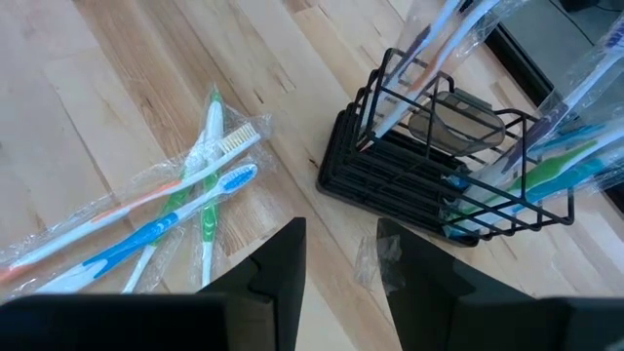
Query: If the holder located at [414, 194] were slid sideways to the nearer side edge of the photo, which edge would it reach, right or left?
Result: right
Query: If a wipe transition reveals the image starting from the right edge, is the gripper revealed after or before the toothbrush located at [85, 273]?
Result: before
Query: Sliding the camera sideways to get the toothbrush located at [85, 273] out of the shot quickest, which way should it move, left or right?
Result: right
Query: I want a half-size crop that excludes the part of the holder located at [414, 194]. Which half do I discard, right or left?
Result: right
